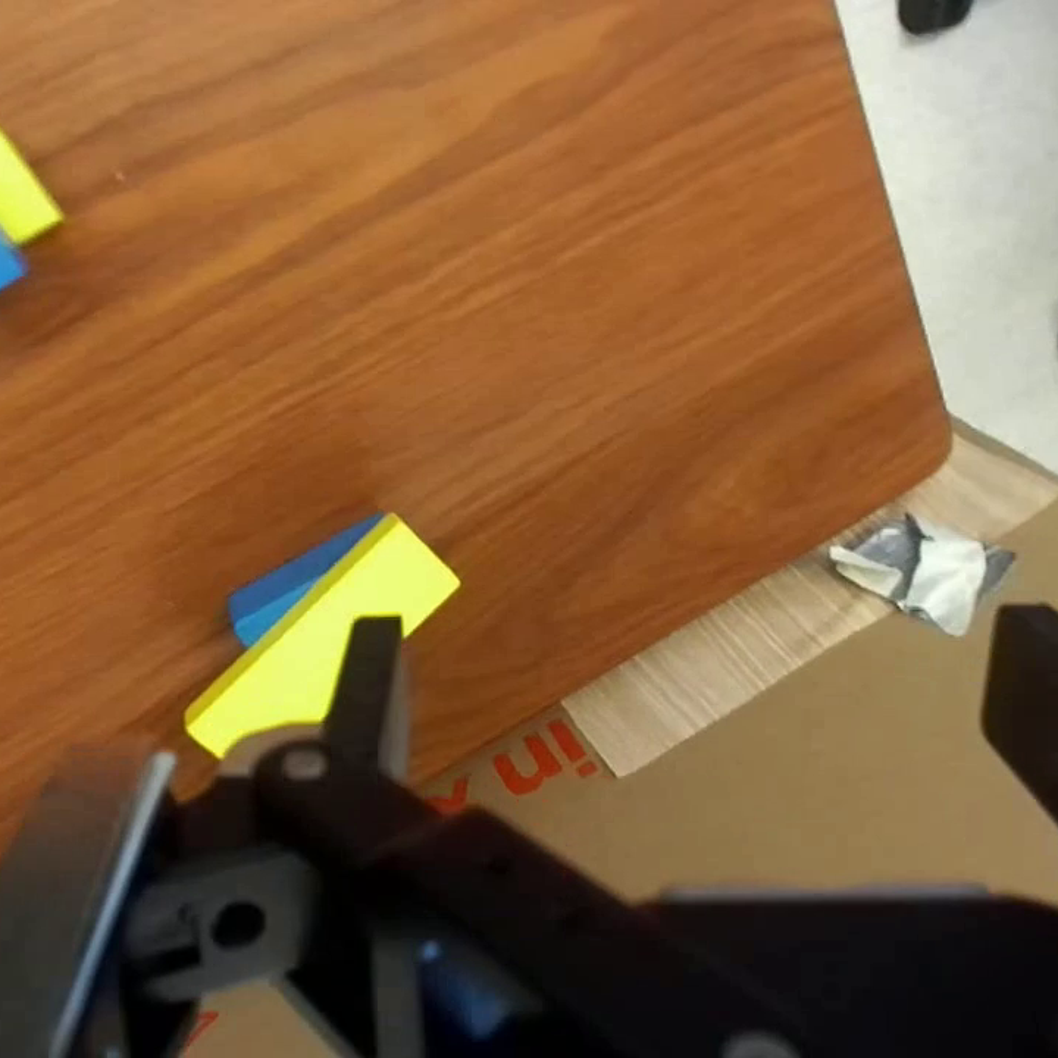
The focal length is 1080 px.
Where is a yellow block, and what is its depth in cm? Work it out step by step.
Position in the image: (391, 578)
Edges: (213, 753), (427, 546)
Apparent size = √((427 − 213)² + (753 − 546)²) = 298 px
Actual size ≈ 8.7 cm
Distance = focal length × actual size / apparent size = 1080 × 8.7 / 298 = 31.5 cm
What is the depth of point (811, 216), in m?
0.374
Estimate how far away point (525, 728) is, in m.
0.419
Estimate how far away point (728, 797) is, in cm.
36.2
